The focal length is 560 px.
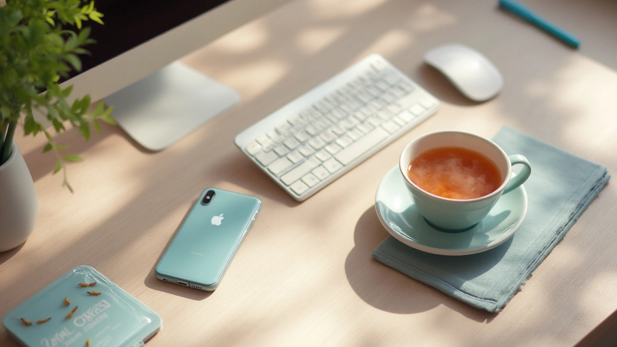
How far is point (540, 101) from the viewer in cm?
92

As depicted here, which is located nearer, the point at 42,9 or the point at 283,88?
the point at 42,9

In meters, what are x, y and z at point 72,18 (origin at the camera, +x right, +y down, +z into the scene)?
(-0.25, -0.16, 0.60)

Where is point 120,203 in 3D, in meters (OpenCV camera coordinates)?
(-0.27, 0.04, 0.82)

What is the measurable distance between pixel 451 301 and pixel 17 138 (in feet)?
2.35

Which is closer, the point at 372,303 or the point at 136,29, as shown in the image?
the point at 372,303

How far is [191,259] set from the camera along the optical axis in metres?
0.72

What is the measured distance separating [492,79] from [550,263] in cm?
36

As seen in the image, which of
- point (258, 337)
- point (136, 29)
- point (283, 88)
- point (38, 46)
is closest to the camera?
point (38, 46)

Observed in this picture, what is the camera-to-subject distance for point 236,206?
78 cm

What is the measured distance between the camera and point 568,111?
0.90 meters

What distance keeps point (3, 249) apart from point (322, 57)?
609mm

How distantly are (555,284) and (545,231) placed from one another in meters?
0.08

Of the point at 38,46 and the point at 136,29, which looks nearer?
the point at 38,46

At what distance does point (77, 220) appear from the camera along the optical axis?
80 cm

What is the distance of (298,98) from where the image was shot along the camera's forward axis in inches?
36.2

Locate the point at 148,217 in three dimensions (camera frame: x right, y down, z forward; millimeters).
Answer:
(-225, 62, 796)

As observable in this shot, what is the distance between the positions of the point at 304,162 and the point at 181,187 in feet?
0.61

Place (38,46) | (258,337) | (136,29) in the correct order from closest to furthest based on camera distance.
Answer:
(38,46) < (258,337) < (136,29)

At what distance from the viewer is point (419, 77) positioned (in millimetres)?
992

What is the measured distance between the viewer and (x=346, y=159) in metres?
0.84

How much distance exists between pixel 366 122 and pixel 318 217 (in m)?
0.19

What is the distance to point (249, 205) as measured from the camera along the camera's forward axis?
0.78 m
